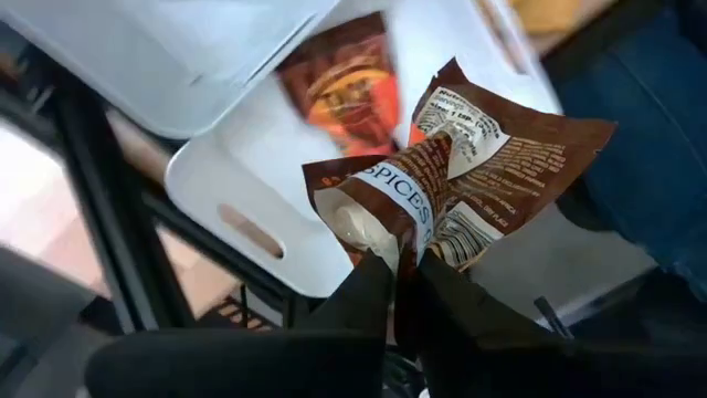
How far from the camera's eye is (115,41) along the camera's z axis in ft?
0.631

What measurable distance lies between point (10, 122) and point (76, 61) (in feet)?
0.450

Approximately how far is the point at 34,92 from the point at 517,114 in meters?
0.225

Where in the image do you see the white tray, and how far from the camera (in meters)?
(239, 181), 0.267 meters

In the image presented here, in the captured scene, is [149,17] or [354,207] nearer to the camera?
[354,207]

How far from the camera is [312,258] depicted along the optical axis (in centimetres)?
27.2

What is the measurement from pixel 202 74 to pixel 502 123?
19.7 centimetres

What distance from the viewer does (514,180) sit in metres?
0.121

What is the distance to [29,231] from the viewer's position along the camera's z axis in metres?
0.297

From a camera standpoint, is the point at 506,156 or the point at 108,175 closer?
the point at 506,156

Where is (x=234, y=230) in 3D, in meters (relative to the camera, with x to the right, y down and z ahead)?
(-0.082, 0.019, 0.240)

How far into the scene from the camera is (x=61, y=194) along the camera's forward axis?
0.924ft

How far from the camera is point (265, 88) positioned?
0.248 meters

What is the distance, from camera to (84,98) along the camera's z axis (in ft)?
0.595

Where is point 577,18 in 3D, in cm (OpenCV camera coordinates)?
(15.7, -13.1, 25.1)

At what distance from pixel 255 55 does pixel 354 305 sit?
0.709 feet

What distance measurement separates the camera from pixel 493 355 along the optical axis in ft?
0.161

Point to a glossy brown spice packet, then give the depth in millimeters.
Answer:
[475,144], 127 millimeters

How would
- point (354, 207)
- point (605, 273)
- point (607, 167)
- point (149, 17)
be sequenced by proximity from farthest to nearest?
1. point (605, 273)
2. point (607, 167)
3. point (149, 17)
4. point (354, 207)

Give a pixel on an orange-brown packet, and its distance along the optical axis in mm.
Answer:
(336, 94), 244 mm
